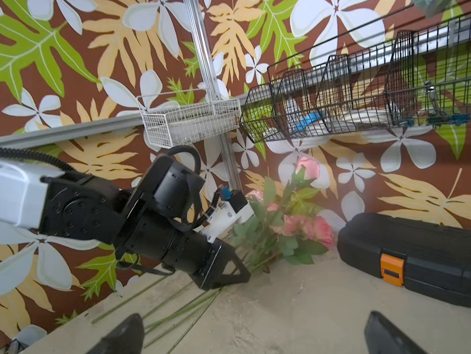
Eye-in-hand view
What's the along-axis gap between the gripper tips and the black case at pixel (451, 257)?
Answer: The forward offset of the black case at pixel (451, 257) from the gripper's fingertips along the gripper's axis is 0.226 metres.
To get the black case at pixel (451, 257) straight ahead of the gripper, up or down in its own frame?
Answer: In the gripper's own frame, pointing straight at the black case at pixel (451, 257) requires the gripper to move down.
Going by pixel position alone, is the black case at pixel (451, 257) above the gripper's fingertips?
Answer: Yes.
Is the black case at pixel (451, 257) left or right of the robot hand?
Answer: For alignment with the black case at pixel (451, 257), the direction of travel is right.
